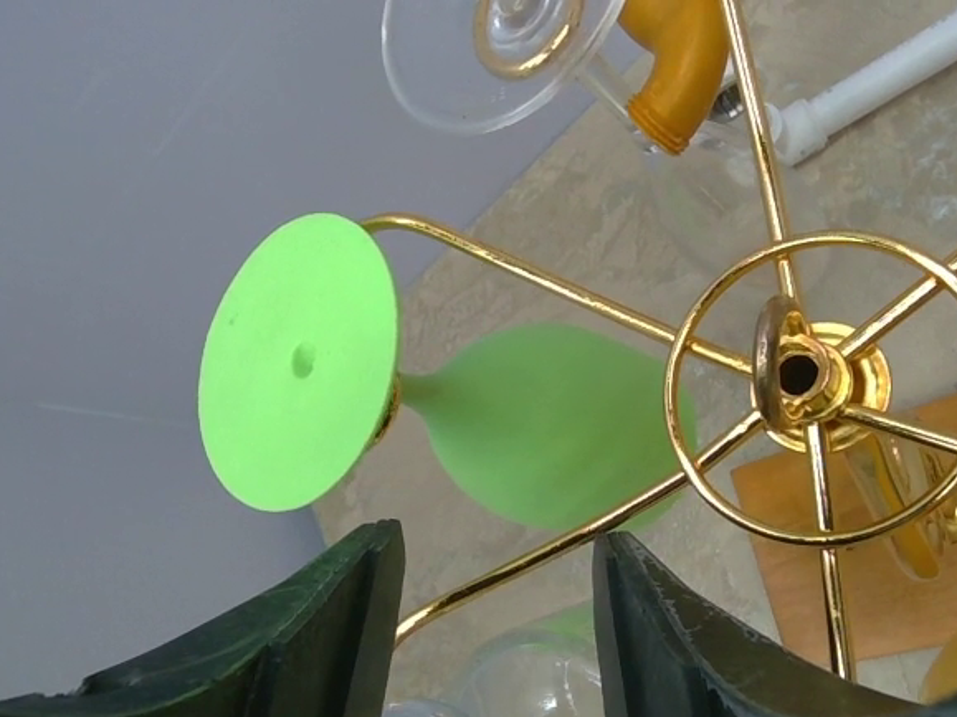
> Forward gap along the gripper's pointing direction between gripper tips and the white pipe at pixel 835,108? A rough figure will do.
Approximately 33 centimetres.
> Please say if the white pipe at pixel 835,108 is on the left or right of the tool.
My answer: right.
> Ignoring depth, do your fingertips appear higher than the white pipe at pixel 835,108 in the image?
No.
